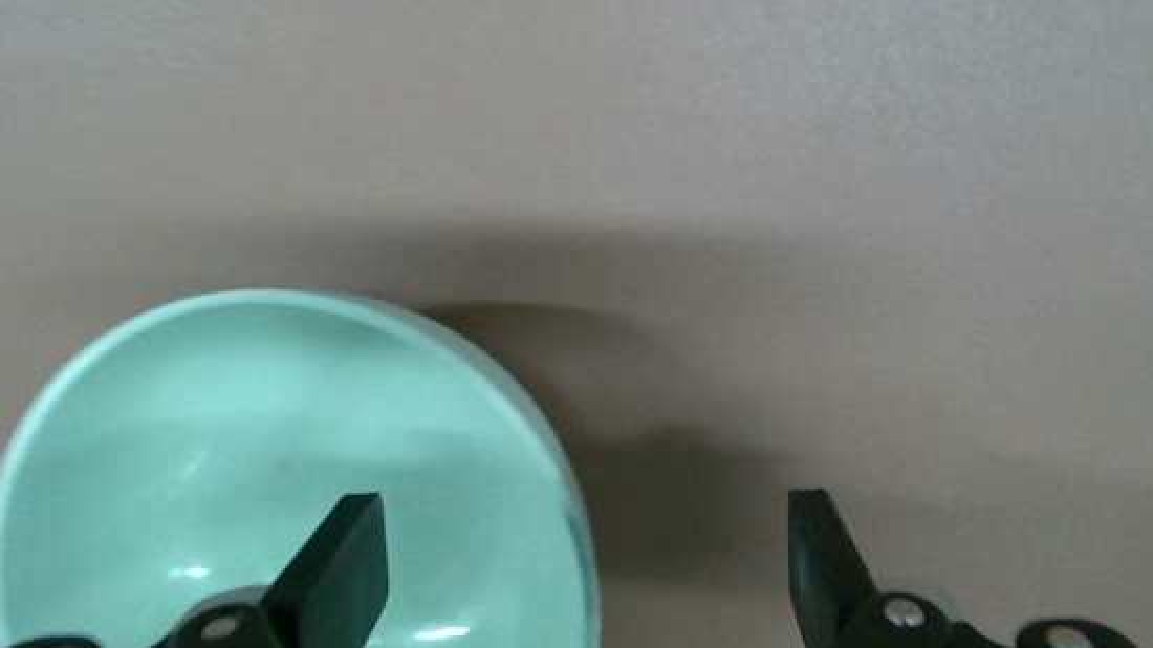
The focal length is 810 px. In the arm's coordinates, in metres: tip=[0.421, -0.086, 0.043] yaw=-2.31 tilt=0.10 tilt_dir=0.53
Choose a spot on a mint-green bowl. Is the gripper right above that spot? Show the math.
Mint-green bowl: pixel (183, 456)
Where the gripper would land: (617, 432)
Gap right in the image ≈ -0.112 m
Gap up in the image ≈ -0.005 m
Image right, in the arm's axes = (cos(yaw), sin(yaw)) = (cos(-2.31), sin(-2.31)) = (-0.674, -0.739)
Image up, in the arm's axes = (-sin(yaw), cos(yaw)) = (0.739, -0.674)
Move = gap right * image right + gap up * image up = -0.112 * (-0.674, -0.739) + (-0.005) * (0.739, -0.674) = (0.072, 0.086) m
Goal = tip + move = (0.421, -0.086) + (0.072, 0.086) = (0.493, 0.000) m
Length of the move = sqrt(0.072^2 + 0.086^2) = 0.112 m
Lined up (within 0.02 m)? 0.112 >= 0.02, so no
